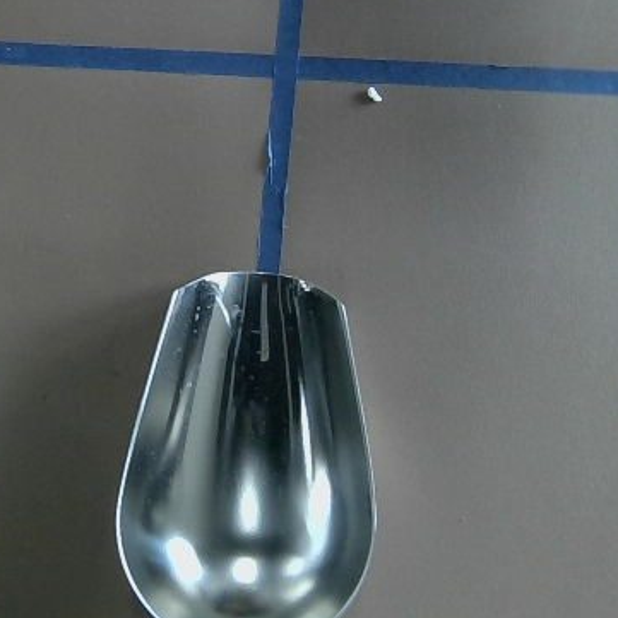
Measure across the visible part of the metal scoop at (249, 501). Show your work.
Actual span ≈ 9.9 cm
Opposite edges: (118, 501), (372, 501)
Apparent span = 372 − 118 = 254 px
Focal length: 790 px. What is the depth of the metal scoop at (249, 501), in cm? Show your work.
Distance = focal length × actual span ÷ apparent span = 790 × 9.9 ÷ 254 = 30.8 cm
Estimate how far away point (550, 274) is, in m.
0.332
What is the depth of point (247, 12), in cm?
34.6
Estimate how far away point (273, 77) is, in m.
0.345
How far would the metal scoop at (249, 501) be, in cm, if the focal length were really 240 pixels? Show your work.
Distance = focal length × actual span ÷ apparent span = 240 × 9.9 ÷ 254 = 9.4 cm
